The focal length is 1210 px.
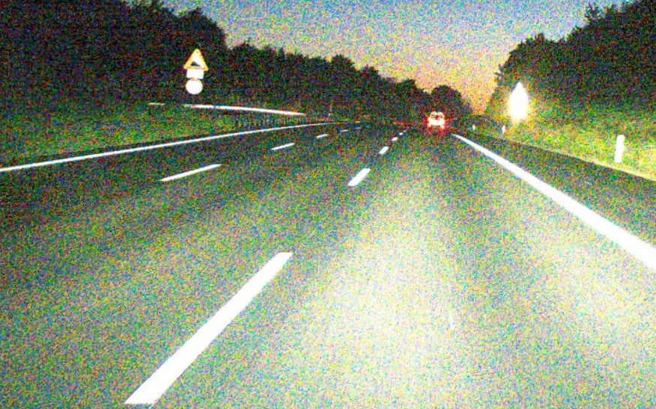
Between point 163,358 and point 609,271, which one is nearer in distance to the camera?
point 163,358

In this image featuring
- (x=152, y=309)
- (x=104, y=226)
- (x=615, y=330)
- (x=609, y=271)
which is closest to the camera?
(x=615, y=330)

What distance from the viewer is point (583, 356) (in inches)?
297

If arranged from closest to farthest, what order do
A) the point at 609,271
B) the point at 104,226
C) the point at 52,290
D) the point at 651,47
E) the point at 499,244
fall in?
the point at 52,290
the point at 609,271
the point at 499,244
the point at 104,226
the point at 651,47

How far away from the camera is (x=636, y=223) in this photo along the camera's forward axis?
1623cm

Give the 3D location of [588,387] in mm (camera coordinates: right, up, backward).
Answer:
(1443, -973, -6681)

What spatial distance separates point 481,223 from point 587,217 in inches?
73.2

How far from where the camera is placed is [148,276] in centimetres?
1112

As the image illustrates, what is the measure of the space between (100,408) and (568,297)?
4.62 m

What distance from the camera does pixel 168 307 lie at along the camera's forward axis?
31.0 feet

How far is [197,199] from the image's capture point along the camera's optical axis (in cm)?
1987

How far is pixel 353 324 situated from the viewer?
8.74 metres

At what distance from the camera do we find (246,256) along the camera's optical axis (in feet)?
41.5

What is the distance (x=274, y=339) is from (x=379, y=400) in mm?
1778

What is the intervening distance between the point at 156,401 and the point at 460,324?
2758 millimetres

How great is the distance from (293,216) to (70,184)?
713cm

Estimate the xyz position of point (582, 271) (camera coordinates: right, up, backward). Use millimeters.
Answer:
(2426, -618, -11415)

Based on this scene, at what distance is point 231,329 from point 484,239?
6111mm

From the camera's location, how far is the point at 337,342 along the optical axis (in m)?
8.04

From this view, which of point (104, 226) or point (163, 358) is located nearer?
point (163, 358)

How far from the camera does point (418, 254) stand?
12.9 meters

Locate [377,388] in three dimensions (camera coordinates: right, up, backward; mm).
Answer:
(277, -964, -6774)
